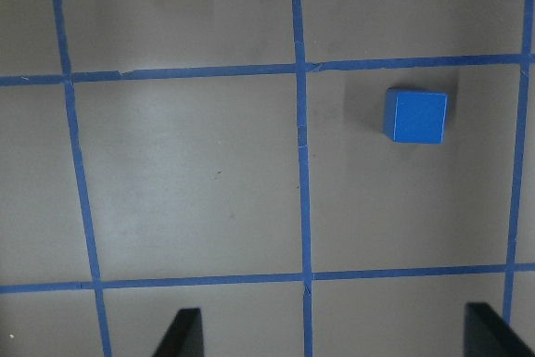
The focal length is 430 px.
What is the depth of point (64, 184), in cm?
47.4
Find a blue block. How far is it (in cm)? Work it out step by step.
Location: (414, 113)
Edge pixels: (412, 142), (417, 90)
Apparent size = √((417 - 412)² + (142 - 90)²) = 52 px
Physical size ≈ 5.0 cm
Depth = focal length × physical size / apparent size = 430 × 5.0 / 52 = 41.3 cm
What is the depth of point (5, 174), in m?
0.470
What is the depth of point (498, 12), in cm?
44.3
